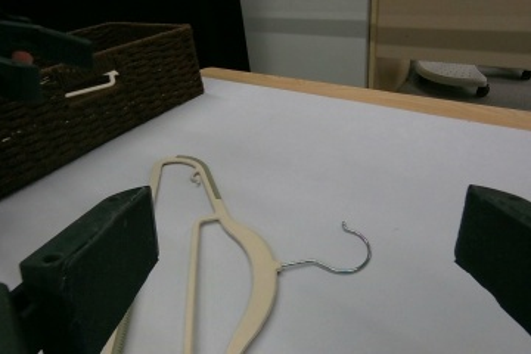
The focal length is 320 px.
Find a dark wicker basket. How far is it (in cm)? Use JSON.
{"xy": [25, 137], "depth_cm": 39.6}
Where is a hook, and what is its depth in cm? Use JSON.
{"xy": [309, 261], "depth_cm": 26.5}
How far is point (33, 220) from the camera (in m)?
0.357
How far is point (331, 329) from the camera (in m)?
0.219
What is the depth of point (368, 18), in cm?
139.3
